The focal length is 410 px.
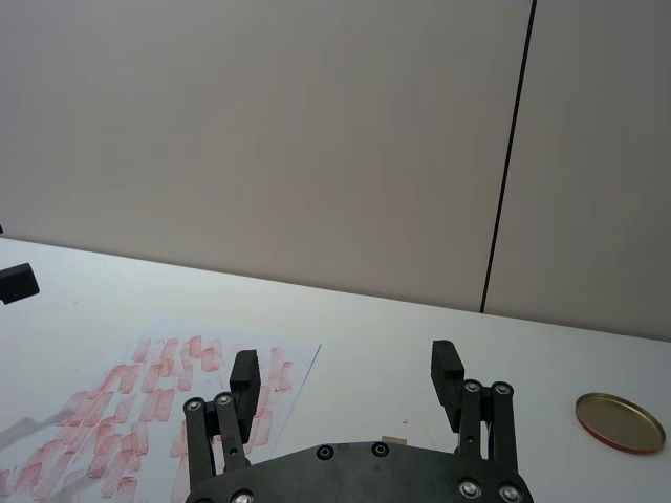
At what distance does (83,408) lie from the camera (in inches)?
15.07

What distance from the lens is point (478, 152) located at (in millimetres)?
465

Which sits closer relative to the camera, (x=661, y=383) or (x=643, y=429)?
(x=643, y=429)

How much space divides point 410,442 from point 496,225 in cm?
27.4

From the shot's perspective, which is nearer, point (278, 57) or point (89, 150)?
point (278, 57)

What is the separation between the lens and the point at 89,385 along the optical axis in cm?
41.0

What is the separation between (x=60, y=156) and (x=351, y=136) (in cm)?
45.8

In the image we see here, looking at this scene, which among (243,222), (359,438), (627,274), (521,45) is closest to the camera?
(359,438)

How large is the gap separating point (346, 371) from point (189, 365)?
0.552 feet

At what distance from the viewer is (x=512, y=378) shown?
42.9 cm

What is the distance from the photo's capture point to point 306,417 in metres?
0.385

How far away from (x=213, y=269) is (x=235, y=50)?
311 mm

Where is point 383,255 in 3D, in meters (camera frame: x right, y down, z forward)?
(0.067, 0.005, 0.549)

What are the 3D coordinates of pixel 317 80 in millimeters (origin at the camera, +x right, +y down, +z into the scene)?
(-19, -200, 480)

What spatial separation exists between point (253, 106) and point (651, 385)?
54.1 cm

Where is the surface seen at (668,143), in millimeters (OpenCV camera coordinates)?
(335, -109, 408)

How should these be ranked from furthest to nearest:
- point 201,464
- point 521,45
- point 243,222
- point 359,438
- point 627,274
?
point 243,222 → point 627,274 → point 521,45 → point 359,438 → point 201,464

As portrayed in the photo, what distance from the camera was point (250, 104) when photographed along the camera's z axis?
51.4cm

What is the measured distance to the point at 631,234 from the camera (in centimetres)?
45.2

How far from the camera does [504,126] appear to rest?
44.6cm

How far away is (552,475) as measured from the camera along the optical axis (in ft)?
1.104

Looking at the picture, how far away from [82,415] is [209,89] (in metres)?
0.392

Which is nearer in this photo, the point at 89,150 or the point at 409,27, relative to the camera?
the point at 409,27
